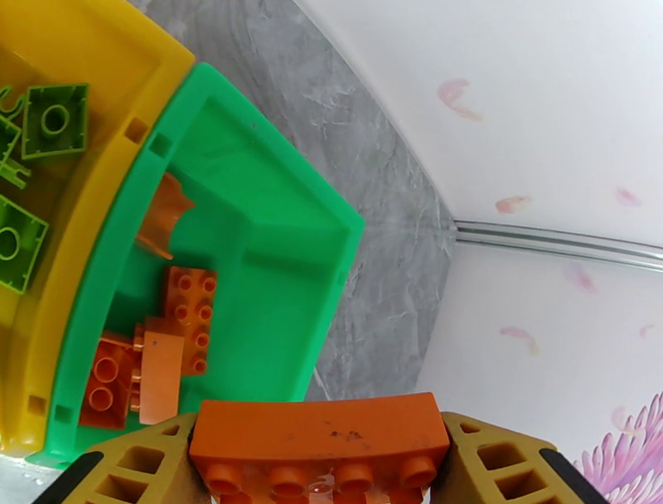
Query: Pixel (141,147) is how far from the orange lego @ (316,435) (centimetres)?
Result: 9.1cm
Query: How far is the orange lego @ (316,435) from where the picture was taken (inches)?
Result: 2.8in
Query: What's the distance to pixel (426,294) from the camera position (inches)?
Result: 18.7in
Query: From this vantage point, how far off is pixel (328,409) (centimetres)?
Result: 7.8cm
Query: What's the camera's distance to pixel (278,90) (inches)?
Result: 8.8in
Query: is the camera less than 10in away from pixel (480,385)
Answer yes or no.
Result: no
